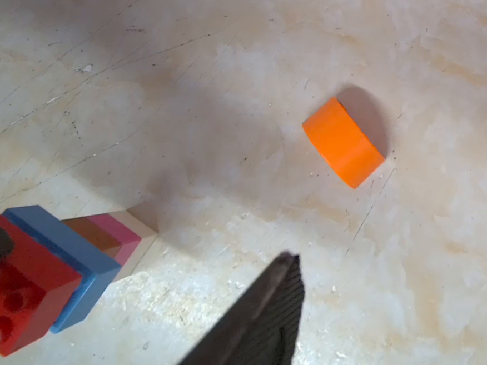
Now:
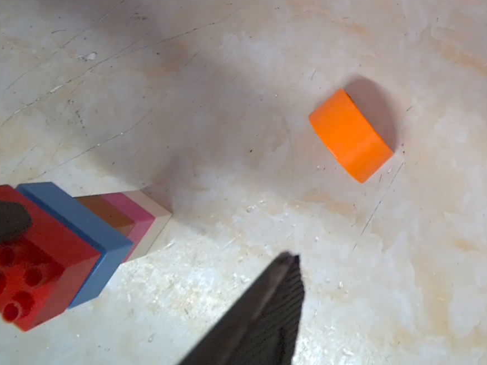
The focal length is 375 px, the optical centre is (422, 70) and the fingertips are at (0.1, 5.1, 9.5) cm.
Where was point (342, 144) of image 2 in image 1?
[335, 151]
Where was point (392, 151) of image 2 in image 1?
[384, 158]
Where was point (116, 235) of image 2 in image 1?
[102, 257]
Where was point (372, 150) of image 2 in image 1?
[364, 156]
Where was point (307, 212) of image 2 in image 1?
[301, 218]
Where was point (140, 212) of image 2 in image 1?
[126, 233]
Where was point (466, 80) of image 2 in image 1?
[454, 88]
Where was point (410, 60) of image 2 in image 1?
[400, 69]
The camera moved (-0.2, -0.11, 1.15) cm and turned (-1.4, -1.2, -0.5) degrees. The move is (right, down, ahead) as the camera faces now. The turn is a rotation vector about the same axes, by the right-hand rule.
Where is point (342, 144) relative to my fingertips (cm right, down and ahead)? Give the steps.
Same point in image 1: (335, 151)
Lens distortion: small
Corrected for the turn = (335, 151) rotated by (1.4, 1.2, 0.5) degrees = (343, 140)
Shift in y = 140 - 144 = -4 px, too small to triangulate
Depth ≈ 25.7 cm
Right of the camera ≈ -5.5 cm
Down from the camera ≈ 4.7 cm
From the fingertips = (right, down, depth) - fingertips = (-5.5, 4.7, 25.7) - (0.1, 5.1, 9.5) = (-5.6, -0.4, 16.2) cm
Is that point where the fingertips would close? no
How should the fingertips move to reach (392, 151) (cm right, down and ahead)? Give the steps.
Same point in image 1: (384, 158)
Lens distortion: small
Corrected for the turn = (384, 158) rotated by (1.4, 1.2, 0.5) degrees = (391, 148)
Shift in y = 148 - 151 = -3 px, too small to triangulate
Depth ≈ 29.3 cm
Right of the camera ≈ -2.3 cm
Down from the camera ≈ 5.9 cm
From the fingertips = (right, down, depth) - fingertips = (-2.3, 5.9, 29.3) - (0.1, 5.1, 9.5) = (-2.4, 0.8, 19.8) cm
Is that point where the fingertips would close? no
